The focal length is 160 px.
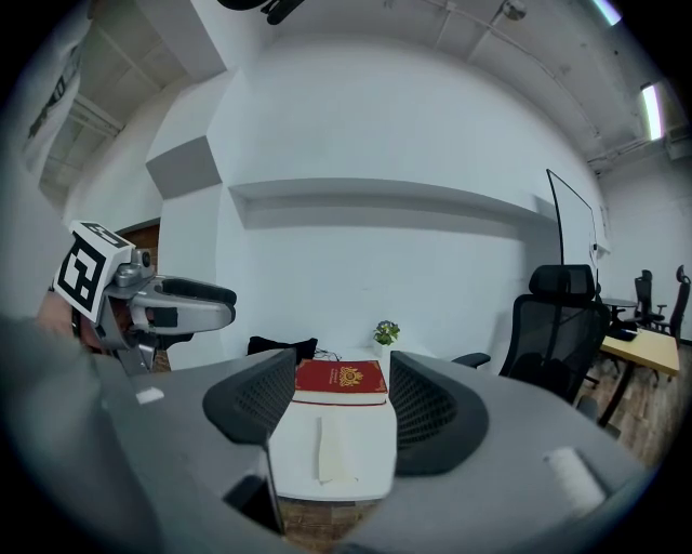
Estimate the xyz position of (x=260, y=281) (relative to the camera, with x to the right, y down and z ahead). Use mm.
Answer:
(-382, 33, 699)

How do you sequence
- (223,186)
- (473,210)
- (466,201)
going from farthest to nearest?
(473,210) > (466,201) > (223,186)

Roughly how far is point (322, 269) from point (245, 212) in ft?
1.52

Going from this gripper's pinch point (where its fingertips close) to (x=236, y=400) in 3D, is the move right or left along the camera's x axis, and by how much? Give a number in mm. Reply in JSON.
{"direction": "left", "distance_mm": 32}

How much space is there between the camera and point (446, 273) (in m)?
0.71

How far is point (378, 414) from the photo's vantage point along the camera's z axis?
33.6cm

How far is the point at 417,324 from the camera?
0.72m

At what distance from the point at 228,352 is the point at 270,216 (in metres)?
0.61

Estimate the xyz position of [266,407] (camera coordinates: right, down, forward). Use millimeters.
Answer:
(-38, 66, 63)

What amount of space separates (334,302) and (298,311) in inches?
6.53

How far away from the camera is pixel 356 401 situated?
0.37 metres

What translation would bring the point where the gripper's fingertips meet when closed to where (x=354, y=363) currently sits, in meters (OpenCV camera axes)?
(0.043, 0.252, 0.415)

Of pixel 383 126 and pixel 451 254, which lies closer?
pixel 383 126

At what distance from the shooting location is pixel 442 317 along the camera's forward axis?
0.72 meters

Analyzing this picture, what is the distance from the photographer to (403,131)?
1.750 feet

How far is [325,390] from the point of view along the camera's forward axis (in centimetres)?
38.2

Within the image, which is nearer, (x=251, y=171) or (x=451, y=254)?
(x=251, y=171)

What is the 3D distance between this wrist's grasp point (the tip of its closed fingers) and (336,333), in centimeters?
64.6

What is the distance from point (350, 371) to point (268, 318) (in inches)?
17.72

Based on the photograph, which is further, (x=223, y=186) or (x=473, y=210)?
(x=473, y=210)

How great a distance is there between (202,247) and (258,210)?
301 millimetres

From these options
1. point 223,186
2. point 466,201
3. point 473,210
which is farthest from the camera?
point 473,210

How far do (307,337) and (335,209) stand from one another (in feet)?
1.94

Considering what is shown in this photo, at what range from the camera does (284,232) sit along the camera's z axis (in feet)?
2.27

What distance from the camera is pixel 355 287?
0.71 metres

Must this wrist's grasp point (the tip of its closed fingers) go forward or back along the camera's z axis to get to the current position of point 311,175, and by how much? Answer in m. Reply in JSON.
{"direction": "forward", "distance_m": 0.427}

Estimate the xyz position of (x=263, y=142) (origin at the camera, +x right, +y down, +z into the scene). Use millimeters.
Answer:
(-329, -542, 520)
